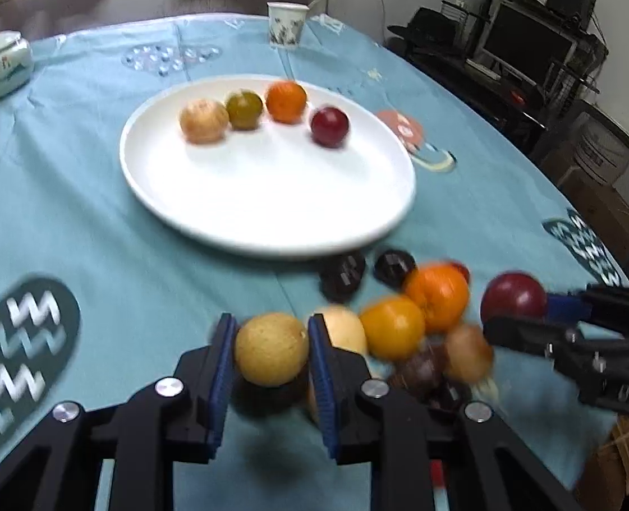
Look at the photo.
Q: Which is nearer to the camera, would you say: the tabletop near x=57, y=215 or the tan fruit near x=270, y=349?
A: tan fruit
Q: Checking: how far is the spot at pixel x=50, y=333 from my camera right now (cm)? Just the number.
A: 16.0
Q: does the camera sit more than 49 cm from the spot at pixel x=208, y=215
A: no
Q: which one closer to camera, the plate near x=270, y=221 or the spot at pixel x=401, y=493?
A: spot at pixel x=401, y=493
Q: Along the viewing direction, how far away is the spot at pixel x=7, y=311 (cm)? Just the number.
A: 15.6
